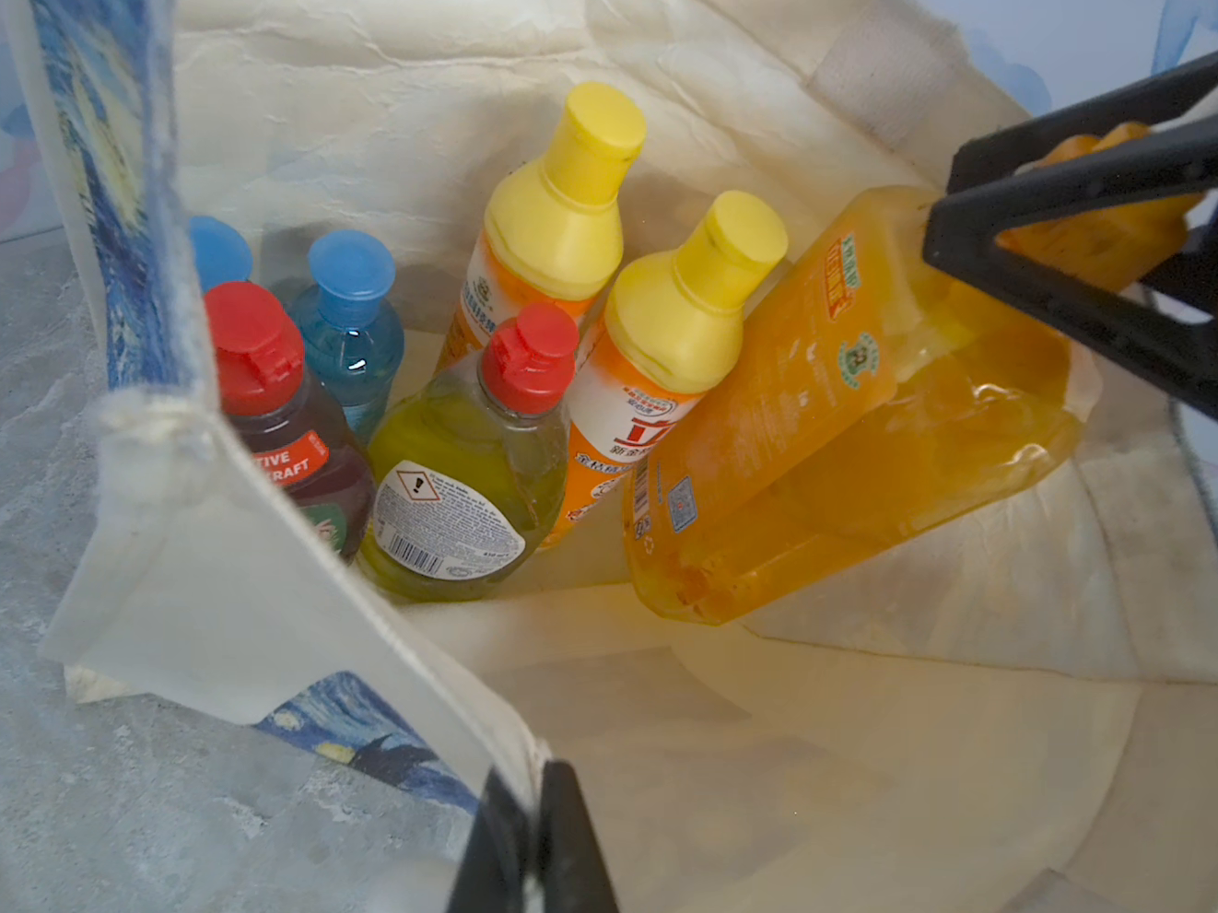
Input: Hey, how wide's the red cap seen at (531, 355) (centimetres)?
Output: 2.9 cm
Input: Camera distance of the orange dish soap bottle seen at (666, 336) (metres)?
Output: 0.218 m
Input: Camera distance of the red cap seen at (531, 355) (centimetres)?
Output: 19.4 cm
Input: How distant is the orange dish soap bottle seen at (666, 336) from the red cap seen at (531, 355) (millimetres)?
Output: 54 mm
